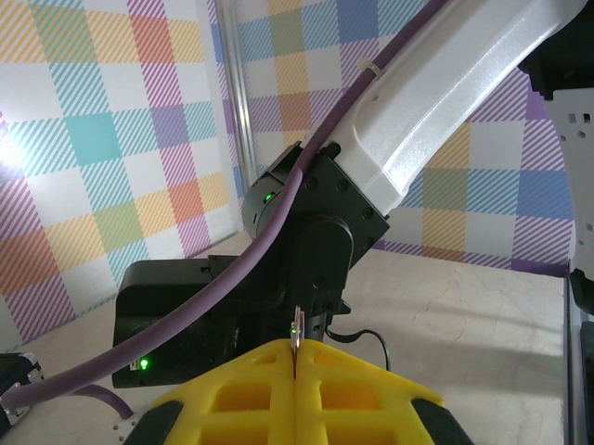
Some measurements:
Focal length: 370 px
Operator: What's the as-the-crow-flies distance from point (537, 102) to point (431, 381) in millimetres? Return JSON.
Robot: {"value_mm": 502}
Operator: Which is farther out, point (81, 135) or point (431, 381)? Return JSON.
Robot: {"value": "point (81, 135)"}
Operator: Can you tell me whether point (114, 216) or point (551, 164) is closer to the camera? Return JSON.
Robot: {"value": "point (551, 164)"}
Operator: What's nearer the camera in this picture, point (254, 368) or point (226, 109)? Return JSON.
Robot: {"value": "point (254, 368)"}
Operator: What's the distance from my viewpoint to point (537, 102) in millimetres? Return JSON.
Robot: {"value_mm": 611}
